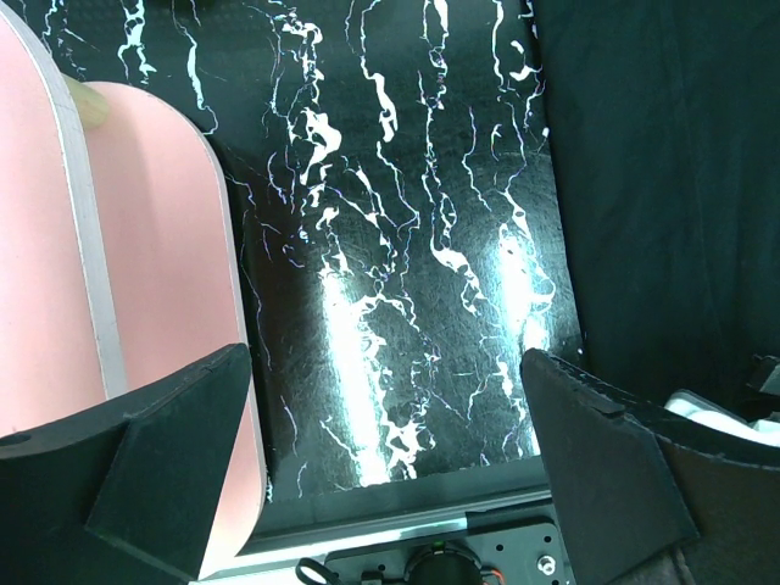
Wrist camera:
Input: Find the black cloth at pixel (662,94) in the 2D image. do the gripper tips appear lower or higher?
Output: lower
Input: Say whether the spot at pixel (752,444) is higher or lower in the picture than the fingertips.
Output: lower
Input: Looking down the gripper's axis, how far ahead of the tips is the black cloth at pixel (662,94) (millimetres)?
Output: 271
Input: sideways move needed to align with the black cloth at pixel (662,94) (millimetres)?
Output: 207 right
